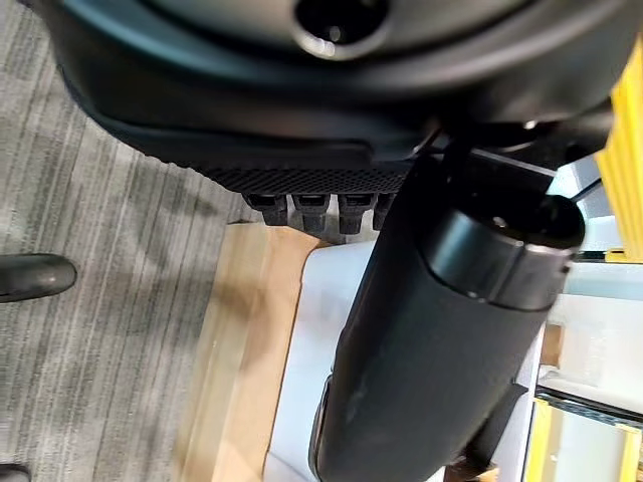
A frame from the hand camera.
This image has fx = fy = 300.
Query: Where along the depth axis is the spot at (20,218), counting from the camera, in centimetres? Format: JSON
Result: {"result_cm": 44.3}
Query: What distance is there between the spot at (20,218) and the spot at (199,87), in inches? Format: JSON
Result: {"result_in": 23.4}
